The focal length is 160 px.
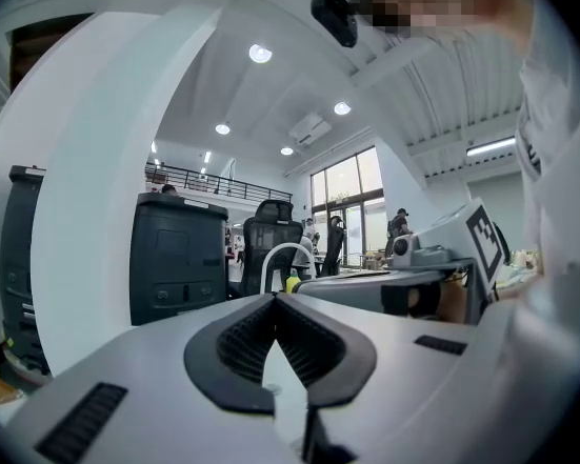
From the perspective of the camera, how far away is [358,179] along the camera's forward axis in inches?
201.22

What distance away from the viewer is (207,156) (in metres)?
5.321

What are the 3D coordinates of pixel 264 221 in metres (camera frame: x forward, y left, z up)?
(1.048, 0.168, 0.070)

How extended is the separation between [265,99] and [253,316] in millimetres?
5375

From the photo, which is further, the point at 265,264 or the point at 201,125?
the point at 201,125

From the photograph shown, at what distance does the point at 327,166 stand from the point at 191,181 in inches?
208.54

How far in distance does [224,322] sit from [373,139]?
19.612ft

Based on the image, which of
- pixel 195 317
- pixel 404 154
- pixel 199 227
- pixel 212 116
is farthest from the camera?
pixel 212 116

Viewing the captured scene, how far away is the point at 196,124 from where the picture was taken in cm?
427.8

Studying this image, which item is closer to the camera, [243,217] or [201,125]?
[201,125]

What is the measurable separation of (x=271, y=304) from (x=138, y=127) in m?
0.534

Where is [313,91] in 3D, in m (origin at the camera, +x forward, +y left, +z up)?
(3.388, -0.721, 3.796)

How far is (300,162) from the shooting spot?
20.780 feet

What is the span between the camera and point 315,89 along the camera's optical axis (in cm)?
335.2

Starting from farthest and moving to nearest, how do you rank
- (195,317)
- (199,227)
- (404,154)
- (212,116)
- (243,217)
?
(243,217), (212,116), (404,154), (199,227), (195,317)

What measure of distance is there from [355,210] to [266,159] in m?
4.122

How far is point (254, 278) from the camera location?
3.543 ft

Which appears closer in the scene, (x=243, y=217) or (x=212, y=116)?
(x=212, y=116)

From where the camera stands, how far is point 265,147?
19.238 feet

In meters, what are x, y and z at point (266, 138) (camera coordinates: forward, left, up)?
(5.318, 0.819, 3.513)

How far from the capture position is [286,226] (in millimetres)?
1138

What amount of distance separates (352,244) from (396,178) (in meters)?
2.497

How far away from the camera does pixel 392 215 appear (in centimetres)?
399.3
